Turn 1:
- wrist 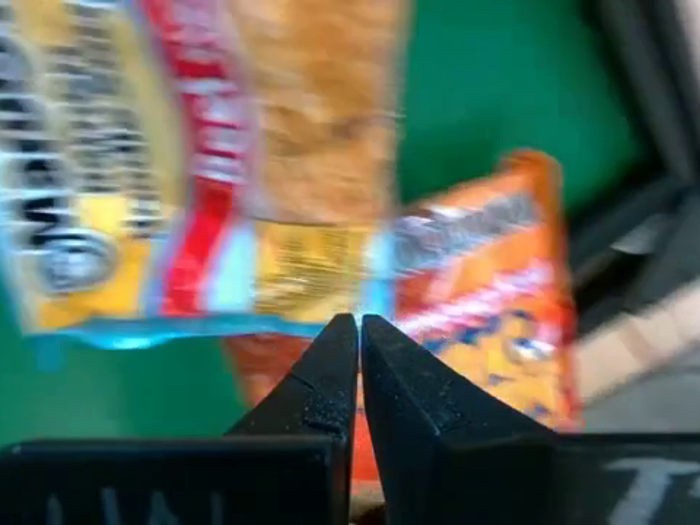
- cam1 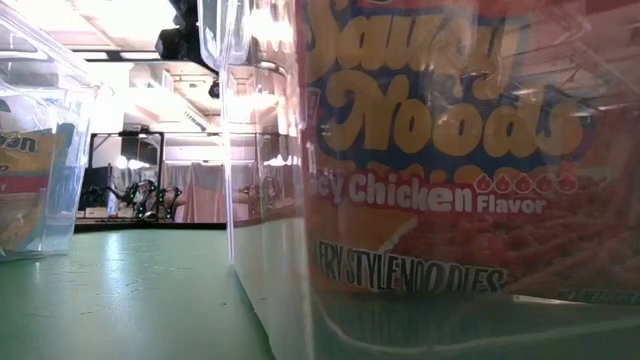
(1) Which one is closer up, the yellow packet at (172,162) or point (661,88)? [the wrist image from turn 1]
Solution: It looks like the yellow packet at (172,162) is nearer.
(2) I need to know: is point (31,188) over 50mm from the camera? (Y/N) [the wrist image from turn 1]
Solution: Y
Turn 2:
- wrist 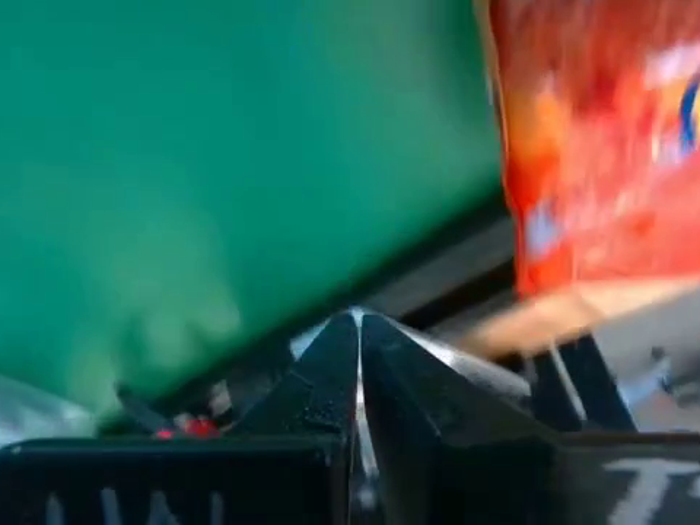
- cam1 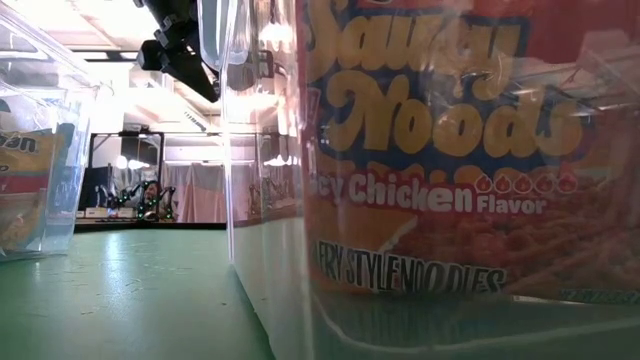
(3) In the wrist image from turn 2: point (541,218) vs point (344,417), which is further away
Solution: Point (541,218) is further.
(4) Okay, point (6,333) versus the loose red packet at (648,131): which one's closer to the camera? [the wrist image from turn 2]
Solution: The loose red packet at (648,131) is the nearer one.
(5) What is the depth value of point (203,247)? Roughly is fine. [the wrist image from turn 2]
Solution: 197mm.
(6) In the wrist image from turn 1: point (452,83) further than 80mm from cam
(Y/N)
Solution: Y
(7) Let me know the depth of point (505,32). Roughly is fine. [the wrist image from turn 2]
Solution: Approximately 108mm.
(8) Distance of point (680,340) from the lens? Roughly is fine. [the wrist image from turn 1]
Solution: About 293mm.
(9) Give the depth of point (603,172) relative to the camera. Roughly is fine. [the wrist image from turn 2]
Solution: Roughly 125mm.
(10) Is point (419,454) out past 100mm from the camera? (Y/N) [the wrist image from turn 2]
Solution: N
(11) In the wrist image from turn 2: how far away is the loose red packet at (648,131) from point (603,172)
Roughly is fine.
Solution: 13mm or so.
